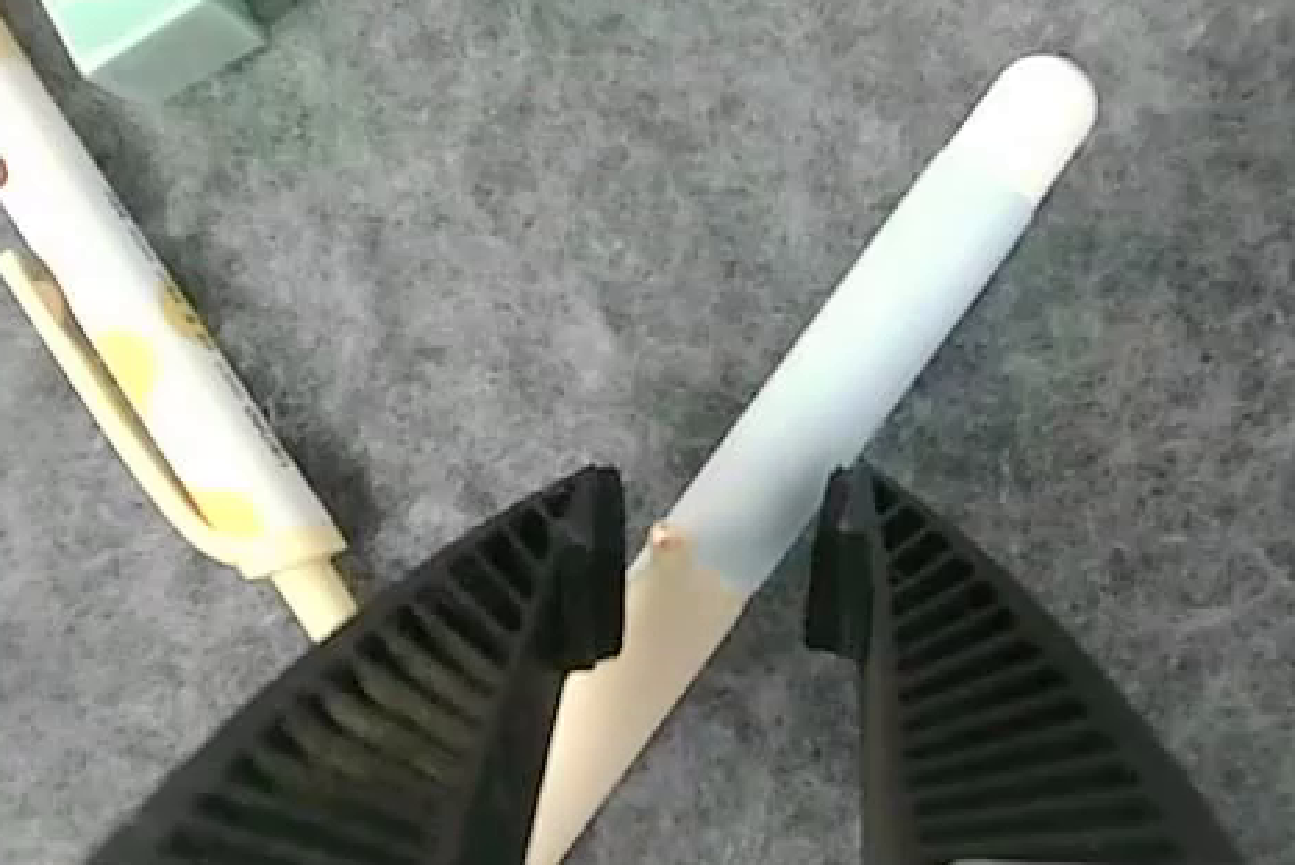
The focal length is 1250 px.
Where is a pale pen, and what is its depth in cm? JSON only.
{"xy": [851, 346], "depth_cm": 13.5}
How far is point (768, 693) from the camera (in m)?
0.137
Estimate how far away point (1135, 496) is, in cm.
13.8
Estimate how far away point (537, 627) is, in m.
0.108
